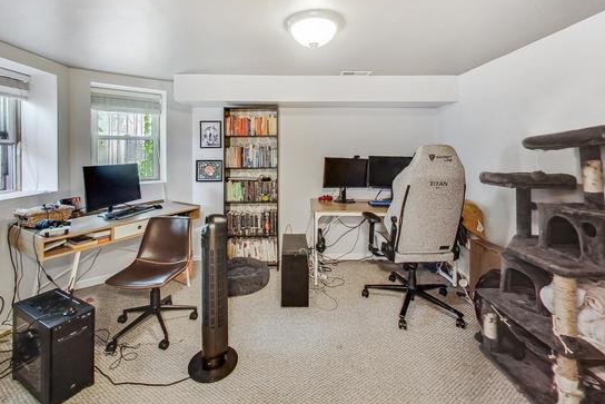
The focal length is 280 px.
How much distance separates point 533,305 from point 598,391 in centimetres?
56

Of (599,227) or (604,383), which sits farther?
(604,383)

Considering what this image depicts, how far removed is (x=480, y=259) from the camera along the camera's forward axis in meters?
2.49

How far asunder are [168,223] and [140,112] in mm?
1520

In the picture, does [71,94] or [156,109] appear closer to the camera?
[71,94]

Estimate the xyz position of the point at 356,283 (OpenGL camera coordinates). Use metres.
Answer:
(0.56, -0.84, -2.96)

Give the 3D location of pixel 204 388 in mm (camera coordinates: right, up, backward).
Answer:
(-574, -1081, -1643)

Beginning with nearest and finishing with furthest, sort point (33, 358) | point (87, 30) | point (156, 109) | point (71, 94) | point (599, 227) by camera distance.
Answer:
point (599, 227) < point (33, 358) < point (87, 30) < point (71, 94) < point (156, 109)

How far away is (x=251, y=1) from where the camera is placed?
4.91ft

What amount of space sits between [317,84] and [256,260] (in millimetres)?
2176

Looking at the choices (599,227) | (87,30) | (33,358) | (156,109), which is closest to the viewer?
(599,227)

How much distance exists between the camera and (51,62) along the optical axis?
92.5 inches

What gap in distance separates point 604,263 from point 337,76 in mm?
2493

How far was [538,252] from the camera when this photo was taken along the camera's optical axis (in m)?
1.53

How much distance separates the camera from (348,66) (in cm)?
261

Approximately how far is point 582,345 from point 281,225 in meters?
2.67

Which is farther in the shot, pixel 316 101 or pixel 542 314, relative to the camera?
pixel 316 101

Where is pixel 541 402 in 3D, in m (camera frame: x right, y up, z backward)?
(1.29, -1.08, -1.59)

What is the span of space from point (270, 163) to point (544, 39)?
8.57 feet

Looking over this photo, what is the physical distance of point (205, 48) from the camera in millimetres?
2142

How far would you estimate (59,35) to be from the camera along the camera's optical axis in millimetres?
1879

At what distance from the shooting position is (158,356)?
1876 millimetres

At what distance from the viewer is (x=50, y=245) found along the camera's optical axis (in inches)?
74.7
